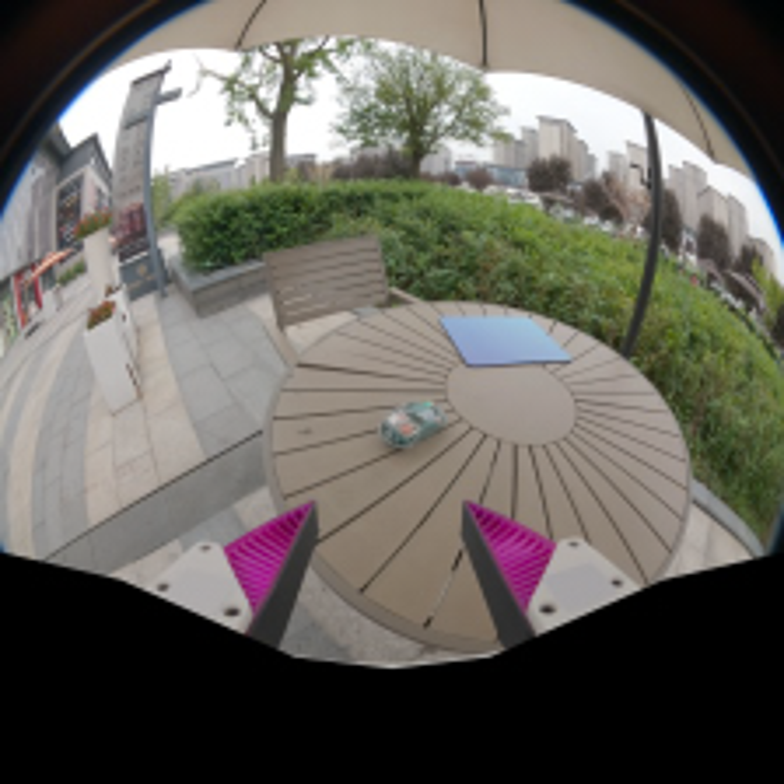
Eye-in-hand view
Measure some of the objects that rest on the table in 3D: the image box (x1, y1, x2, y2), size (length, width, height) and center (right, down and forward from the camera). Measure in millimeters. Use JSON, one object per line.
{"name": "green toy car", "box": [378, 402, 448, 448], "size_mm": [84, 52, 28], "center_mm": [27, 46, 420]}

